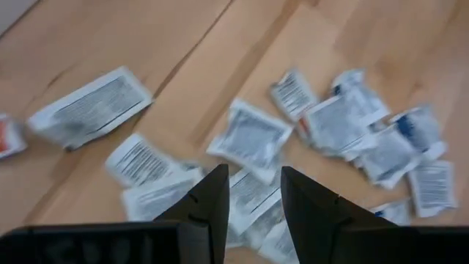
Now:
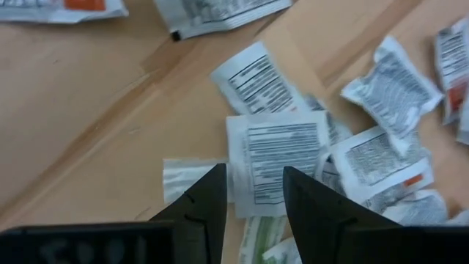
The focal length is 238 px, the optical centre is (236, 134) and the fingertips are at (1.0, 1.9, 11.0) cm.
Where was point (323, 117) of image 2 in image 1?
[197, 173]
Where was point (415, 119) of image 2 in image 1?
[274, 151]
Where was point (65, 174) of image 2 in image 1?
out of view
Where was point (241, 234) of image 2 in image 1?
out of view
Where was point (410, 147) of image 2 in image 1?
[275, 173]
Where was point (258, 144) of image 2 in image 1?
[150, 206]
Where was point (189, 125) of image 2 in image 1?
[93, 207]
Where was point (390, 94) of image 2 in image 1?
[250, 138]
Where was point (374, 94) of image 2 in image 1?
[235, 142]
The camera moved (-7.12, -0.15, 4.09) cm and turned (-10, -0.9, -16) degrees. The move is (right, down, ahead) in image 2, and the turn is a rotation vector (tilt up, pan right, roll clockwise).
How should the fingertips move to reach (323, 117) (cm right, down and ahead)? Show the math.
Same point in image 1: (197, 173)
Lens distortion: small
Corrected for the turn = (197, 173) rotated by (10, 0.9, 16) degrees = (198, 120)
Parallax in x = 198 - 323 = -125 px
Pixels from centre = 198 - 236 = -38 px
Depth = (focal length * move right - pixels from centre * move ahead) / parallax = (238 * (-7.12) - (-38) * 4.09) / (-125) = (-1694.56 - (-155.42)) / (-125) = -1539.14 / (-125) = 12.3 cm
Right of the camera = (x - centre x) * depth / focal length = (323 - 236) * 12.3 / 238 = 4.5 cm
Down from the camera = (y - centre y) * depth / focal length = (117 - 134) * 12.3 / 238 = -0.9 cm
Offset = (right, down, depth) - fingertips = (4.5, -0.9, 12.3) - (1.0, 1.9, 11.0) = (3.5, -2.8, 1.3) cm
Between the fingers? no
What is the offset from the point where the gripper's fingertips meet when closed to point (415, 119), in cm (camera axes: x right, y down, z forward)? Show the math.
Same point in image 1: (274, 151)
Lens distortion: small
Corrected for the turn = (274, 151) rotated by (10, 0.9, 16) degrees = (277, 120)
Parallax in x = 277 - 415 = -138 px
Pixels from centre = 277 - 236 = 41 px
Depth = (focal length * move right - pixels from centre * move ahead) / parallax = (238 * (-7.12) - 41 * 4.09) / (-138) = (-1694.56 - 167.69) / (-138) = -1862.25 / (-138) = 13.5 cm
Right of the camera ~ 10.3 cm
Down from the camera ~ -0.9 cm
Offset = (right, down, depth) - fingertips = (10.3, -0.9, 13.5) - (1.0, 1.9, 11.0) = (9.3, -2.8, 2.5) cm
Between the fingers? no
